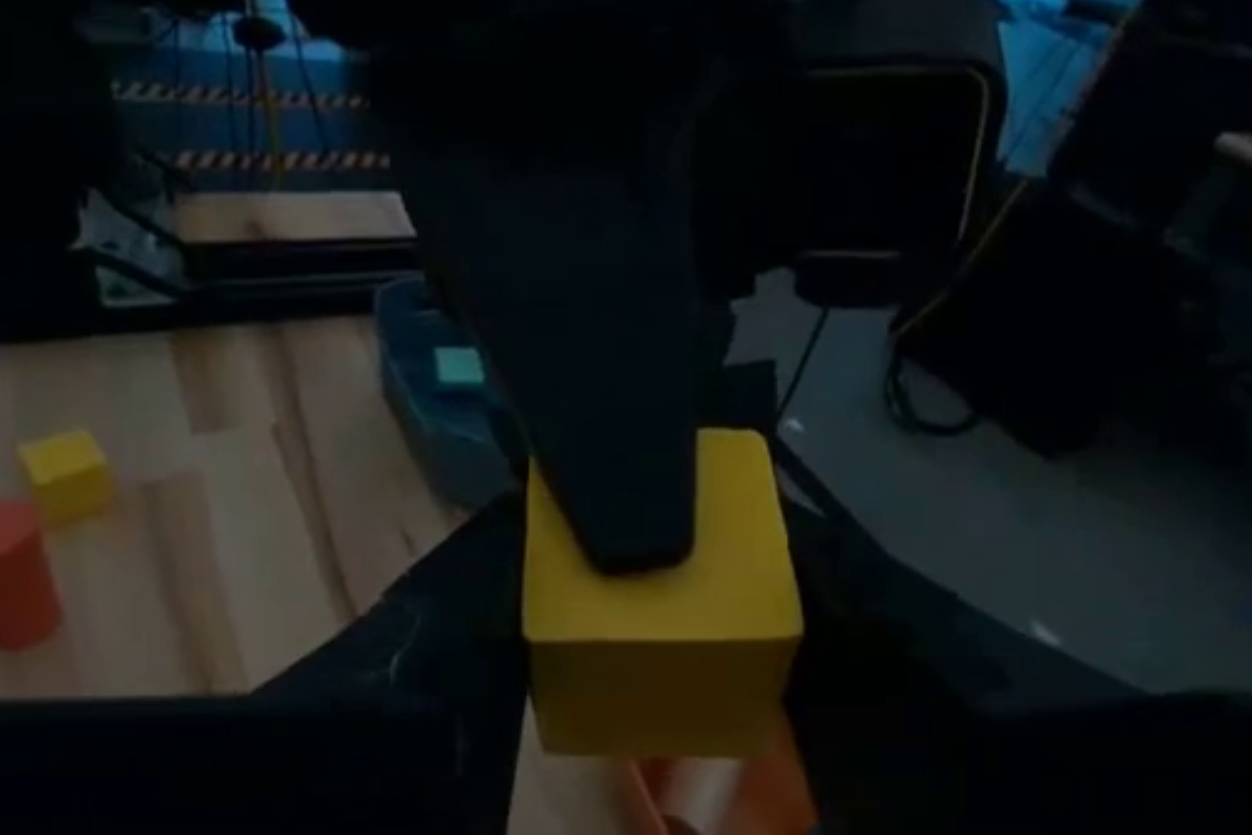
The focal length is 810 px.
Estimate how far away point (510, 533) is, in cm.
9.4
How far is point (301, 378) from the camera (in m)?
0.509
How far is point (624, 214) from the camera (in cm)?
10.8
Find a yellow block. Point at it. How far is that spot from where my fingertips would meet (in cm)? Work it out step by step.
Where the fingertips would meet: pixel (654, 529), depth ≈ 10.9 cm
Yellow block: pixel (63, 460), depth ≈ 37.8 cm
Forward = object depth - fingertip depth = 37.8 - 10.9 = 26.9 cm
Right of the fingertips ≈ -25.1 cm
Down from the fingertips ≈ 1.4 cm
Total distance = √(forward² + right² + down²) = √(26.9² + (-25.1)² + 1.4²) = 36.8 cm
